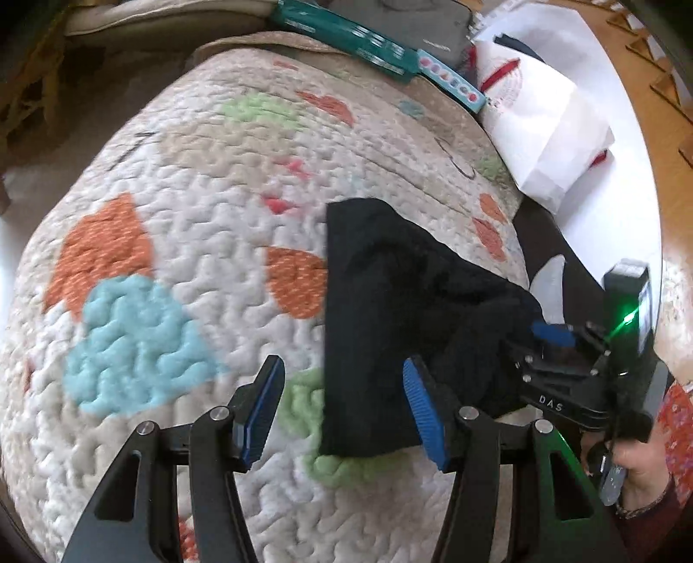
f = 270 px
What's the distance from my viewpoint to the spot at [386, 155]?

325 millimetres, roughly.

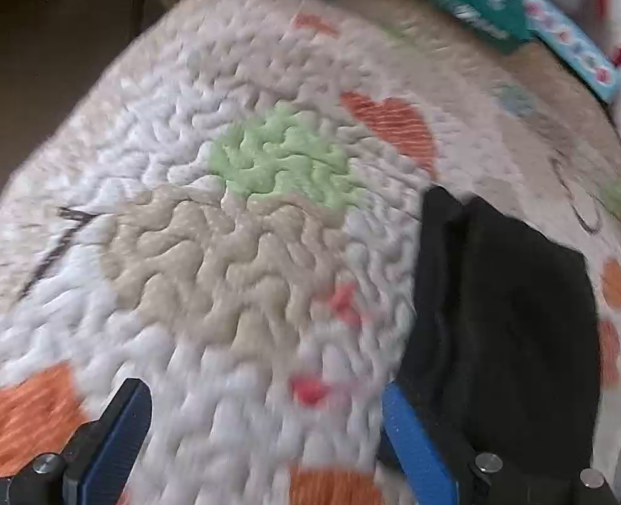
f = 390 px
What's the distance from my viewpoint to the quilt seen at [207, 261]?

190 millimetres, roughly.

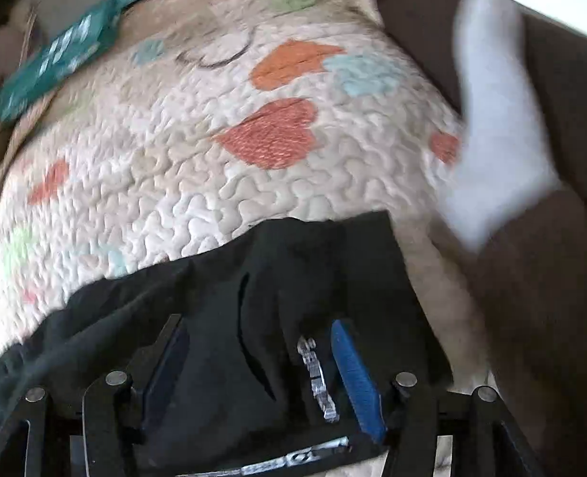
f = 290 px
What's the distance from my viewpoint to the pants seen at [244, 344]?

171 millimetres, roughly.

